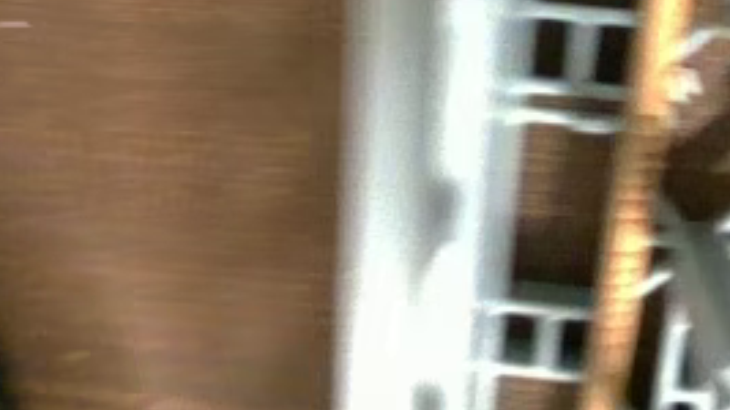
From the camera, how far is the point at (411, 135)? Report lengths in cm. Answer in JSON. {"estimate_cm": 11.7}
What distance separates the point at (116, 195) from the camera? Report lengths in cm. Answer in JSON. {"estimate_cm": 24.7}
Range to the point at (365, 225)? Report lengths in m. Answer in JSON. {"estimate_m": 0.123}
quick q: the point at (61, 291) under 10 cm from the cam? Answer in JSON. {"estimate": false}
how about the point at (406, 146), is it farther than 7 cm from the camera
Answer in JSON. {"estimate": true}
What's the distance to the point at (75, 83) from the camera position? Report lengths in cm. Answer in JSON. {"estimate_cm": 24.3}
